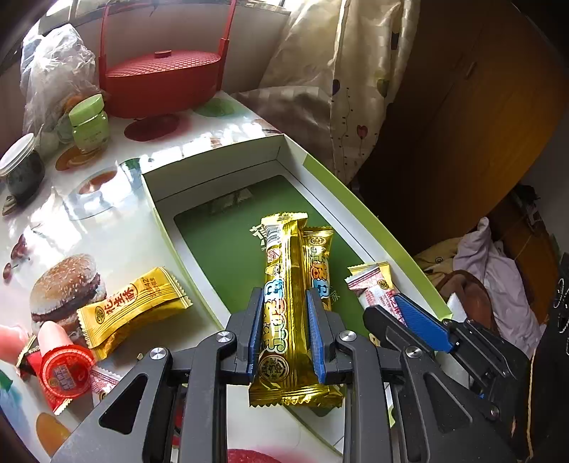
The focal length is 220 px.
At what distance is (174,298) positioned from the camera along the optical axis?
0.121 metres

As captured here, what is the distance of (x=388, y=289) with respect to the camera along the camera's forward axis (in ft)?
0.492

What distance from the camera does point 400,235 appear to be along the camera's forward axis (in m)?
0.894

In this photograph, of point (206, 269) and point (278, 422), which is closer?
point (278, 422)

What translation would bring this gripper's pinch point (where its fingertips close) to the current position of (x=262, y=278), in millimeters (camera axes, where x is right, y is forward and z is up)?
(-14, 27, 6)

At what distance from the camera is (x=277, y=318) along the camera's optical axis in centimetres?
10.5

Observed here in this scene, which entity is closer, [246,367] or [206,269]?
[246,367]

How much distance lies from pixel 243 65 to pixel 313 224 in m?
0.555

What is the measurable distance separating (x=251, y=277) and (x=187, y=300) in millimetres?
50

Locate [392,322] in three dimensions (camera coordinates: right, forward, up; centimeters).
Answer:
(6.3, 10.8, -4.8)

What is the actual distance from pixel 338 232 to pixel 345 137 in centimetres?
42.3

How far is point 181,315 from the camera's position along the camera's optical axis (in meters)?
0.127

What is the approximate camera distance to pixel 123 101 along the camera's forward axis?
20.7cm

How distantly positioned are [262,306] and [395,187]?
2.923 feet

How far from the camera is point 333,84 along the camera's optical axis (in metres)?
0.427

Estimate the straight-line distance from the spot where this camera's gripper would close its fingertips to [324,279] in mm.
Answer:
31

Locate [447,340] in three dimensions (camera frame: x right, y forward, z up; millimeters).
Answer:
(105, 97, -64)

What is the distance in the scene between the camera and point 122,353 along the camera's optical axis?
3.90 inches

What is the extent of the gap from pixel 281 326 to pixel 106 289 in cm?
12.9

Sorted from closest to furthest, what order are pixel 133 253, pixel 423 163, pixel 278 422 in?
pixel 278 422
pixel 133 253
pixel 423 163

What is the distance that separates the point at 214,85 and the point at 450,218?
893mm

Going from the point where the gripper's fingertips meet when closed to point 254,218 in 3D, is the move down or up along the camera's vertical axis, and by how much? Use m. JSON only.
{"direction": "up", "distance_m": 0.052}

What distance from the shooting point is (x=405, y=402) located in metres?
0.048

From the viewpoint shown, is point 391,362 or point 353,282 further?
point 353,282

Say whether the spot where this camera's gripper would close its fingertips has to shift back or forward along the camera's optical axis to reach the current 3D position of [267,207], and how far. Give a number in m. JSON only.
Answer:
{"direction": "forward", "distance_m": 0.063}

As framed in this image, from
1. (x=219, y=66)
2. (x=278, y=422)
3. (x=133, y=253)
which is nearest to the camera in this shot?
(x=278, y=422)

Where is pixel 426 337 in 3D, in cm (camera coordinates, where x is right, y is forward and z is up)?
(9.6, 11.2, -6.6)
